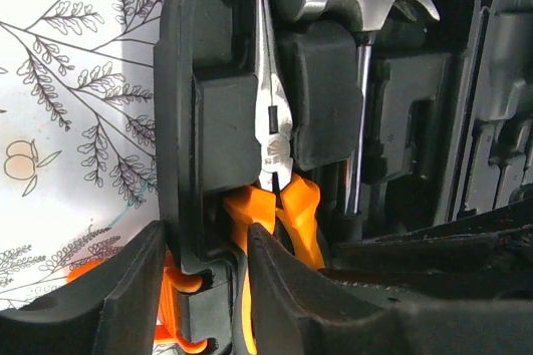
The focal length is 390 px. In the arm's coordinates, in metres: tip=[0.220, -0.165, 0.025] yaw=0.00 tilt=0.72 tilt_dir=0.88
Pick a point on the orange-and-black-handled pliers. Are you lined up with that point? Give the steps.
Orange-and-black-handled pliers: pixel (282, 196)
Where the gripper would land if lowered vertically: (204, 229)
Gap right in the picture ~ 0.028 m
Gap up in the picture ~ 0.012 m
Picture right, in the arm's axes = (cos(yaw), sin(yaw)) = (cos(0.00), sin(0.00)) = (1.000, 0.000)
Picture up, in the arm's axes = (-sin(yaw), cos(yaw)) = (0.000, 1.000)
Move = gap right * picture right + gap up * picture up = 0.028 * (1.000, 0.000) + 0.012 * (0.000, 1.000) = (0.028, 0.012) m
New position = tip + move = (0.220, -0.165) + (0.028, 0.012) = (0.248, -0.153) m
Distance to move = sqrt(0.028**2 + 0.012**2) = 0.030 m
Lined up (within 0.02 m)? 0.030 >= 0.02, so no
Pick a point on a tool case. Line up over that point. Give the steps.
Tool case: pixel (449, 104)
Where the gripper would land if lowered vertically: (204, 229)
Gap right in the picture ~ 0.115 m
Gap up in the picture ~ 0.042 m
Picture right, in the arm's axes = (cos(yaw), sin(yaw)) = (cos(0.00), sin(0.00)) = (1.000, 0.000)
Picture up, in the arm's axes = (-sin(yaw), cos(yaw)) = (0.000, 1.000)
Move = gap right * picture right + gap up * picture up = 0.115 * (1.000, 0.000) + 0.042 * (0.000, 1.000) = (0.115, 0.042) m
New position = tip + move = (0.220, -0.165) + (0.115, 0.042) = (0.335, -0.123) m
Distance to move = sqrt(0.115**2 + 0.042**2) = 0.122 m
Lined up before the move (within 0.02 m)? 0.122 >= 0.02, so no
